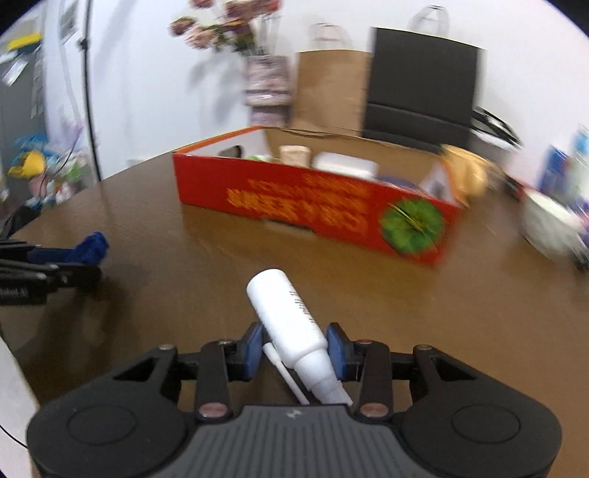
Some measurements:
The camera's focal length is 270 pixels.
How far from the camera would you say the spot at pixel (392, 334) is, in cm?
About 18.7 centimetres.

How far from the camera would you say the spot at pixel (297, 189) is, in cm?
About 26.3 centimetres.

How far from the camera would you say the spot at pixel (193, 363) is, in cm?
About 8.8 centimetres.

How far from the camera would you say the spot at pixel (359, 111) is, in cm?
About 57.6 centimetres.

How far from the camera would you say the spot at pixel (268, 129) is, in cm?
About 46.8 centimetres.

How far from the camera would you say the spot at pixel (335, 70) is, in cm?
About 55.5 centimetres.

